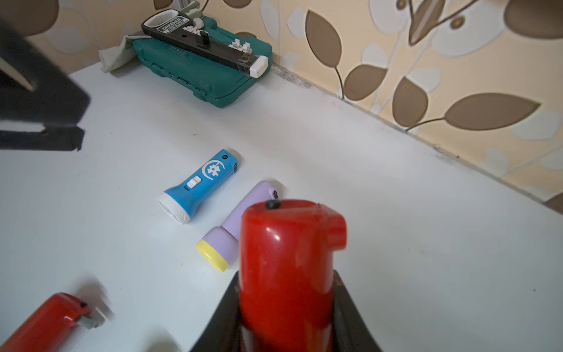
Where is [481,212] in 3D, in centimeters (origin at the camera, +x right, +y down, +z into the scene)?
(33.4, 6.4, 33.8)

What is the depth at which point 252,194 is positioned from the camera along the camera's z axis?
0.908ft

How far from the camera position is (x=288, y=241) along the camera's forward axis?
0.065 m

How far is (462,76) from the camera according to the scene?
13.29 inches

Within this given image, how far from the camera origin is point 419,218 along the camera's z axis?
320 mm

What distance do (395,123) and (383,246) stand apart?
0.284m

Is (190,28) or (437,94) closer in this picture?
(437,94)

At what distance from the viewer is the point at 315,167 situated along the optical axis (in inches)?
13.95

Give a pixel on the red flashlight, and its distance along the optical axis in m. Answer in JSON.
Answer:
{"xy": [289, 244], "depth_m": 0.065}

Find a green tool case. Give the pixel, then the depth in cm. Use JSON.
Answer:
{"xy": [198, 70], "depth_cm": 38.2}

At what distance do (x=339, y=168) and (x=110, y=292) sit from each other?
0.355 metres

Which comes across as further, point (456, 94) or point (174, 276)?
point (456, 94)

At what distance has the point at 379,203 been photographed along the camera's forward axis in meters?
0.329

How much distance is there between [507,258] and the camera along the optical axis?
0.298 m

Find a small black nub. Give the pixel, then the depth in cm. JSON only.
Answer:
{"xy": [273, 204], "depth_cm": 7.6}

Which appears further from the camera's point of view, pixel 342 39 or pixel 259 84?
pixel 259 84

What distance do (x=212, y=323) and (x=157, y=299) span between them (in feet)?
0.737

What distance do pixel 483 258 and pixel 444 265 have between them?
6.9 centimetres

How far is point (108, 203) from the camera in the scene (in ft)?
0.928

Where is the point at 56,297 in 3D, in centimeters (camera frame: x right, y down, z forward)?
(-23.5, 11.9, 20.1)
